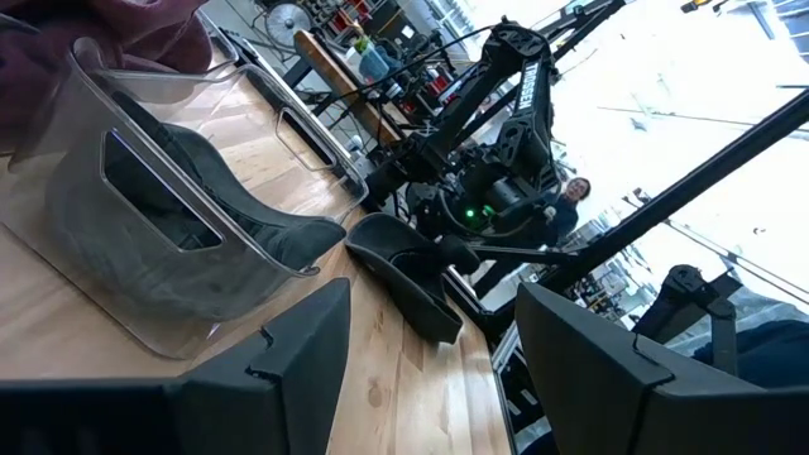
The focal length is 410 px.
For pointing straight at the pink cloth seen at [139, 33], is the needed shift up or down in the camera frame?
up
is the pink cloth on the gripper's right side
No
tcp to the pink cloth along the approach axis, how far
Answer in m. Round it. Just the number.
0.18
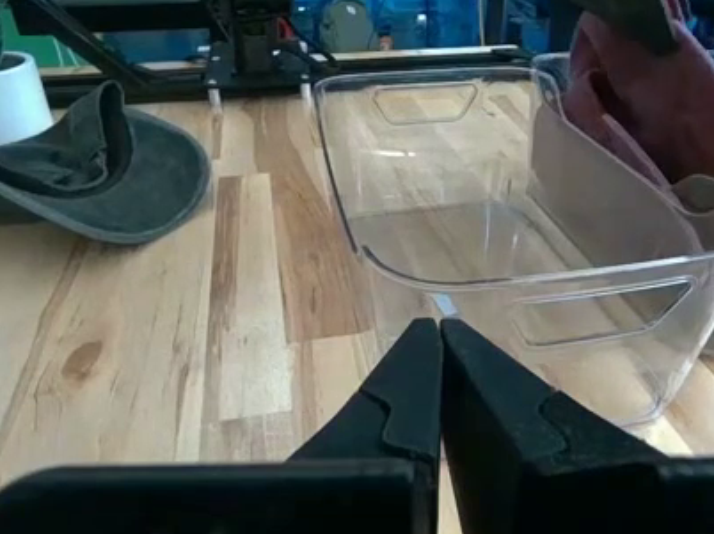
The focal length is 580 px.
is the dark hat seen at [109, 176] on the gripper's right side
No
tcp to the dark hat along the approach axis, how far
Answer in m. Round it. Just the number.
0.36
